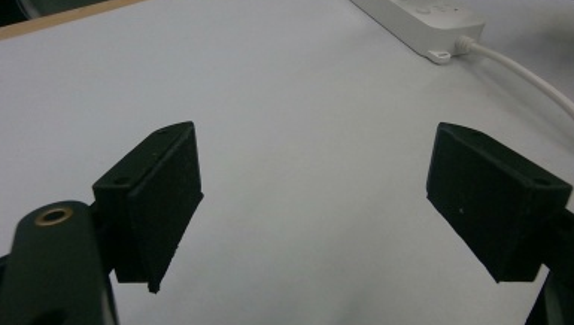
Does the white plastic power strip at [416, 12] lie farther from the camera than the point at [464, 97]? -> Yes
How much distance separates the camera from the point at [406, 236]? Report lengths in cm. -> 18.4cm
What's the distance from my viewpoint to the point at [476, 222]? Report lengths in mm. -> 89mm
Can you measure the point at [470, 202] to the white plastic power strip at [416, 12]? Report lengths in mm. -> 304mm
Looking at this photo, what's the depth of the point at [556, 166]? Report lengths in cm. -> 21.9cm
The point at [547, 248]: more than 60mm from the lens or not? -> Yes
